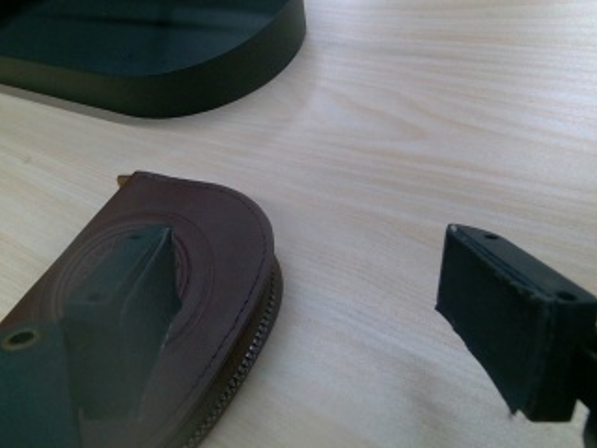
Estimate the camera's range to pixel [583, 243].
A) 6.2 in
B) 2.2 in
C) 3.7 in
A)
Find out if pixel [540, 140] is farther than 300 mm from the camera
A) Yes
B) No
B)
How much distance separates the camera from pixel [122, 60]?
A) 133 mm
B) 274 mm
B)
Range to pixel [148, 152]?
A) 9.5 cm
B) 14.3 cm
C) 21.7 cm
C)
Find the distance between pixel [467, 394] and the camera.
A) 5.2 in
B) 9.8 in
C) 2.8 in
A)
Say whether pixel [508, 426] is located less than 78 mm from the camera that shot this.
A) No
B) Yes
A)
